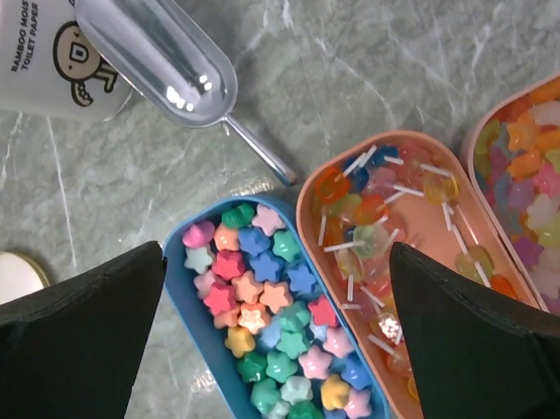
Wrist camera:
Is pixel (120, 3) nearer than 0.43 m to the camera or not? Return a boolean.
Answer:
True
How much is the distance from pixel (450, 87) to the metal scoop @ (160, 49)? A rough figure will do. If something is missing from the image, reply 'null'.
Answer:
0.19 m.
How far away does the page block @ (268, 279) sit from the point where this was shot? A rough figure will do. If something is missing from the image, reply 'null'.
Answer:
null
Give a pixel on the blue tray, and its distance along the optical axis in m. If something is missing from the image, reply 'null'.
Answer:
(213, 367), 0.28 m
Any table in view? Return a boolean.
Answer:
True
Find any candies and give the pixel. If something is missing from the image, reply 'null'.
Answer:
(266, 316)
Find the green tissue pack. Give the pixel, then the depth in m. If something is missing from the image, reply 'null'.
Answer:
null
